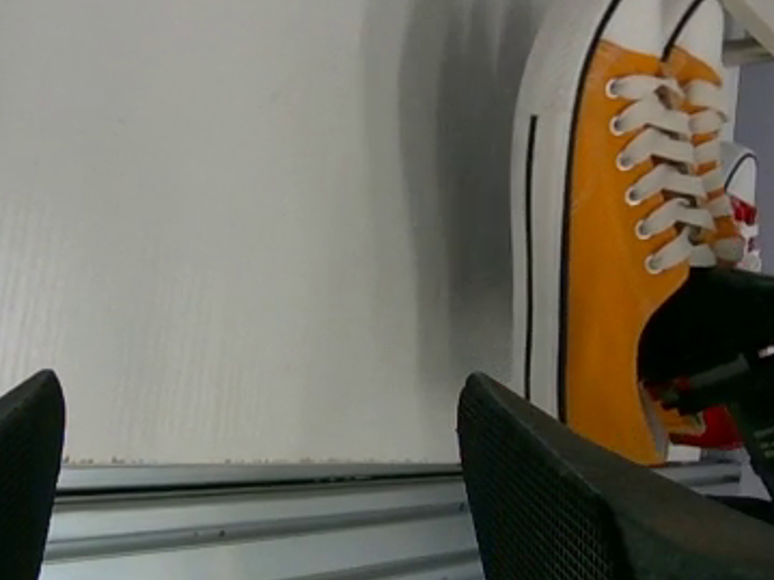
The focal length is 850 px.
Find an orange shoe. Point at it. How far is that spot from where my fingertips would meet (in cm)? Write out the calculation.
Where the fingertips would meet: pixel (259, 403), depth ≈ 14.9 cm
Orange shoe: pixel (609, 192), depth ≈ 38.5 cm
Ahead = object depth − fingertip depth = 38.5 − 14.9 = 23.6 cm
Right of the fingertips ≈ 15.4 cm
Down from the fingertips ≈ -6.7 cm
Distance = √(ahead² + right² + down²) = √(23.6² + 15.4² + (-6.7)²) = 29.0 cm
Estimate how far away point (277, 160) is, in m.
0.387
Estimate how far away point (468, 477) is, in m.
0.145
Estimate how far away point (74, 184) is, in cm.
31.6
